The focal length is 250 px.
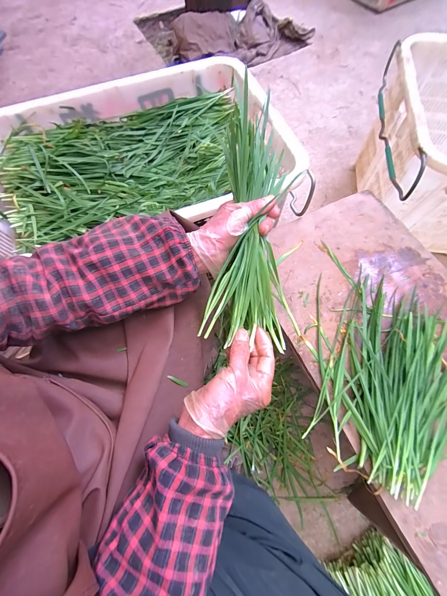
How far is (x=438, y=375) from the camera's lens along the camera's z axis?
1.366 ft

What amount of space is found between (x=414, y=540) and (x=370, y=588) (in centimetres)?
23.8

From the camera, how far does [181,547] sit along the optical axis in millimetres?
223

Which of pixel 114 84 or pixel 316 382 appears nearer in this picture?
pixel 316 382

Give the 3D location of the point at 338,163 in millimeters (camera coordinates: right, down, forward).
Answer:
(432, -506, 945)

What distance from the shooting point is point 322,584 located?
282 millimetres

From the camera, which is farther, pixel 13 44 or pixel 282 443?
pixel 13 44

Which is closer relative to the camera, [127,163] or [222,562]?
[222,562]

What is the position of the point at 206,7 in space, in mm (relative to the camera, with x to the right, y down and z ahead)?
(-72, -1256, 1091)

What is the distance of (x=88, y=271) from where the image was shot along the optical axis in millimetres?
305

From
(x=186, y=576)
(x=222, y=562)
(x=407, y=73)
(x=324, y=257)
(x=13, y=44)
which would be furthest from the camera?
(x=13, y=44)

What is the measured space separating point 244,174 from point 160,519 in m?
0.400

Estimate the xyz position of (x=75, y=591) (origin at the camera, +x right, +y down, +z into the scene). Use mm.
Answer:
(-103, 204, 175)

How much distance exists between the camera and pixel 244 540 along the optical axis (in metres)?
0.341

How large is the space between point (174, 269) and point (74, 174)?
17.00 inches

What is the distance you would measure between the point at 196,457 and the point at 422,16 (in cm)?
197.7

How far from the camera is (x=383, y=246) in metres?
0.528

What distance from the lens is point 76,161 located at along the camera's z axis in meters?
0.572

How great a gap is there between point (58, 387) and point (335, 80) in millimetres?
1466

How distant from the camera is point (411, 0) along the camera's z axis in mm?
1210

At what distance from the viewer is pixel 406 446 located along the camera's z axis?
0.358 meters

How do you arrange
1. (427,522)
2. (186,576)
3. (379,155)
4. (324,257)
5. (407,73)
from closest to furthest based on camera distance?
(186,576) → (427,522) → (324,257) → (407,73) → (379,155)

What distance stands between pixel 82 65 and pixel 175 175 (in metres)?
1.073
